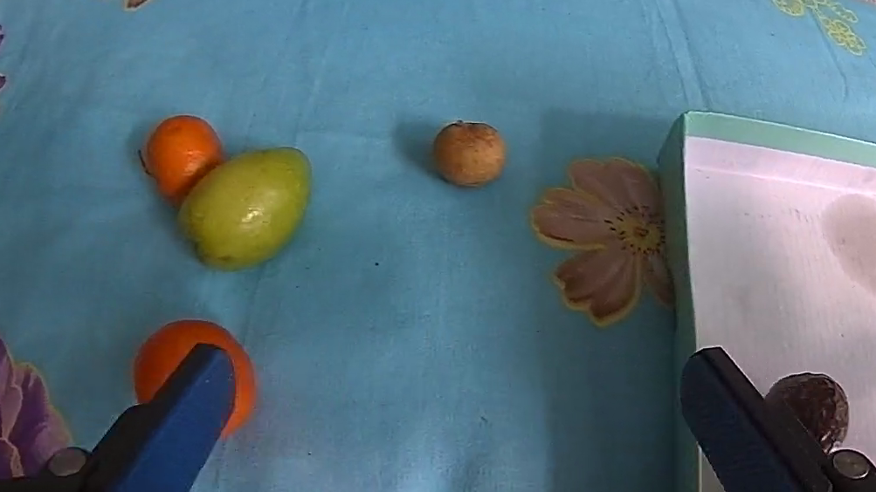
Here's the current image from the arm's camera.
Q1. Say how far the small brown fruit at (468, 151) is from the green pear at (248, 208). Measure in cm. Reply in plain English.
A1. Estimated: 7.8 cm.

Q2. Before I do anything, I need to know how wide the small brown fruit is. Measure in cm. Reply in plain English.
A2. Close to 2.7 cm.

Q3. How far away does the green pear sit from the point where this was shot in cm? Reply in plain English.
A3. 16.5 cm, roughly.

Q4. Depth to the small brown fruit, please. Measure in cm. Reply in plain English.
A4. 19.0 cm from the camera.

